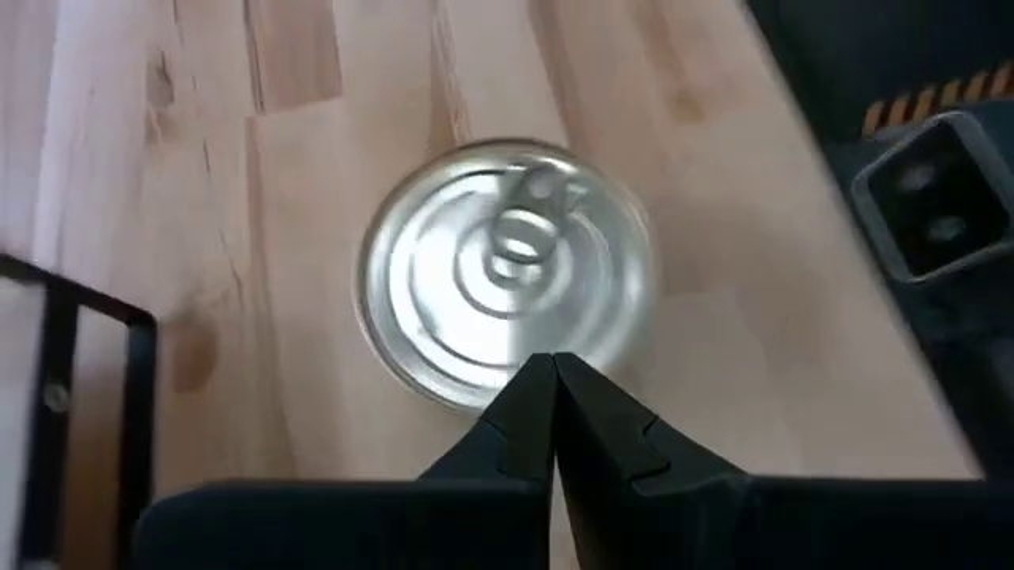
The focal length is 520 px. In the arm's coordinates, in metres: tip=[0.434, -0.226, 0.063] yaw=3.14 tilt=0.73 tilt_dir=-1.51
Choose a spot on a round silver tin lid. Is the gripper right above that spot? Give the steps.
Round silver tin lid: at (509, 255)
Going straight down, the gripper lands at: (552, 421)
Gap right in the image ≈ -0.012 m
Gap up in the image ≈ 0.038 m
Image right, in the arm's axes = (cos(yaw), sin(yaw)) = (cos(3.14), sin(3.14)) = (-1.000, 0.002)
Image up, in the arm's axes = (-sin(yaw), cos(yaw)) = (-0.002, -1.000)
Move = gap right × image right + gap up × image up = -0.012 × (-1.000, 0.002) + 0.038 × (-0.002, -1.000) = (0.012, -0.038) m
Goal = tip + move = (0.434, -0.226) + (0.012, -0.038) = (0.446, -0.264) m
Distance to move = √(0.012² + (-0.038)²) = 0.040 m
Lined up (within 0.02 m)? 0.040 ≥ 0.02, so no
